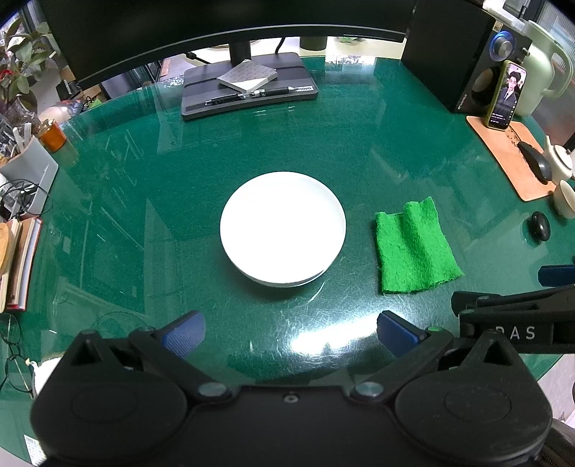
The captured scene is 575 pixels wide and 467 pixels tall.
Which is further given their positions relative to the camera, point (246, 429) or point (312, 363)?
point (312, 363)

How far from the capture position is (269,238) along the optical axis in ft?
0.756

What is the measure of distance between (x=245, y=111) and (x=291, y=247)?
0.272m

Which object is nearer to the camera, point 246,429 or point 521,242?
point 246,429

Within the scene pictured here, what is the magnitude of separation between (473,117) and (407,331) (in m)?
0.536

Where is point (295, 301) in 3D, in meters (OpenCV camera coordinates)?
(0.004, 0.053, 0.266)

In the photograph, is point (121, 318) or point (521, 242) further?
point (521, 242)

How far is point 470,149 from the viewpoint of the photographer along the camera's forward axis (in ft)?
1.213

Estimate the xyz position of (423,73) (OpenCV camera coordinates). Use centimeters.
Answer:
(28.3, -37.8, 43.2)

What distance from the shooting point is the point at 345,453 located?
4.0 centimetres

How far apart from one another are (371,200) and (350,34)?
279mm

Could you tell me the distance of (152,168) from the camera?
332 millimetres

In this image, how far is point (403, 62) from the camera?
474 millimetres

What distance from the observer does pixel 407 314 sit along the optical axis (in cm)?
26.0

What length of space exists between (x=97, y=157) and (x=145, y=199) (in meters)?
0.168

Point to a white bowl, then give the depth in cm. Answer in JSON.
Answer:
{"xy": [283, 228], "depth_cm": 23.4}

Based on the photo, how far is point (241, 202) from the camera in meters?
0.244

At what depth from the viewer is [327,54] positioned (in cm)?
55.7
